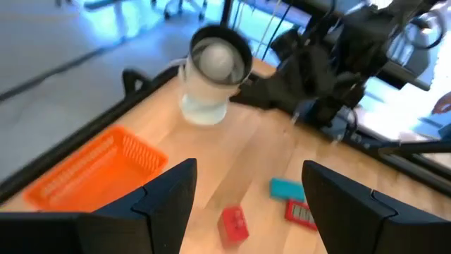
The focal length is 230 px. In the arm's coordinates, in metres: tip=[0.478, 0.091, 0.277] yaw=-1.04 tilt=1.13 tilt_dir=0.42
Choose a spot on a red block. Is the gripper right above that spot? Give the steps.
Red block: at (234, 222)
Going straight down, the gripper lands: below the picture
Gap right in the picture ≈ 0.049 m
Gap up in the picture ≈ 0.063 m
Picture right, in the arm's axes = (cos(yaw), sin(yaw)) = (cos(-1.04), sin(-1.04)) = (0.506, -0.862)
Picture up, in the arm's axes = (-sin(yaw), cos(yaw)) = (0.862, 0.506)
Move = gap right × picture right + gap up × picture up = 0.049 × (0.506, -0.862) + 0.063 × (0.862, 0.506) = (0.079, -0.010) m
Target = tip + move = (0.478, 0.091) + (0.079, -0.010) = (0.557, 0.081) m
Length of the move = √(0.079² + (-0.010)²) = 0.080 m
Lined up (within 0.02 m)? 0.080 ≥ 0.02, so no
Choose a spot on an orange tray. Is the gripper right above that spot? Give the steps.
Orange tray: at (92, 169)
Going straight down, the gripper lands: below the picture
Gap right in the picture ≈ -0.171 m
Gap up in the picture ≈ 0.141 m
Picture right, in the arm's axes = (cos(yaw), sin(yaw)) = (cos(-1.04), sin(-1.04)) = (0.506, -0.862)
Picture up, in the arm's axes = (-sin(yaw), cos(yaw)) = (0.862, 0.506)
Move = gap right × picture right + gap up × picture up = -0.171 × (0.506, -0.862) + 0.141 × (0.862, 0.506) = (0.035, 0.219) m
Target = tip + move = (0.478, 0.091) + (0.035, 0.219) = (0.513, 0.310) m
Length of the move = √(0.035² + 0.219²) = 0.222 m
Lined up (within 0.02 m)? 0.222 ≥ 0.02, so no
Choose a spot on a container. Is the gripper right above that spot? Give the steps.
Container: at (212, 78)
Going straight down, the gripper lands: below the picture
Gap right in the picture ≈ -0.007 m
Gap up in the picture ≈ 0.269 m
Picture right, in the arm's axes = (cos(yaw), sin(yaw)) = (cos(-1.04), sin(-1.04)) = (0.506, -0.862)
Picture up, in the arm's axes = (-sin(yaw), cos(yaw)) = (0.862, 0.506)
Move = gap right × picture right + gap up × picture up = -0.007 × (0.506, -0.862) + 0.269 × (0.862, 0.506) = (0.228, 0.142) m
Target = tip + move = (0.478, 0.091) + (0.228, 0.142) = (0.706, 0.233) m
Length of the move = √(0.228² + 0.142²) = 0.269 m
Lined up (within 0.02 m)? 0.269 ≥ 0.02, so no
